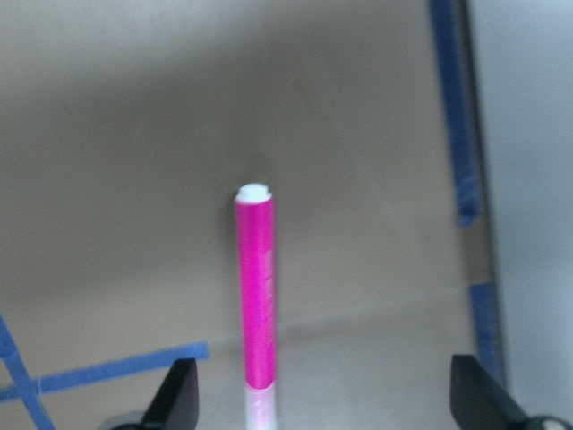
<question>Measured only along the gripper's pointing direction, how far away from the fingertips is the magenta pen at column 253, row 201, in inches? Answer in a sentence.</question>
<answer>The gripper's remaining advance to be level with the magenta pen at column 253, row 201 is 1.2 in.</answer>
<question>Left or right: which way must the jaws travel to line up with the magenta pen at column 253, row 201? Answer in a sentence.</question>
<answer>With respect to the fingers, the magenta pen at column 253, row 201 is located on the left.</answer>
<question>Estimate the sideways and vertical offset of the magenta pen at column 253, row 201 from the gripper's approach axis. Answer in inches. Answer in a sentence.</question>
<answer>To center the magenta pen at column 253, row 201 on the tool axis, the gripper moves 1.1 in to the left and 2.4 in up.</answer>
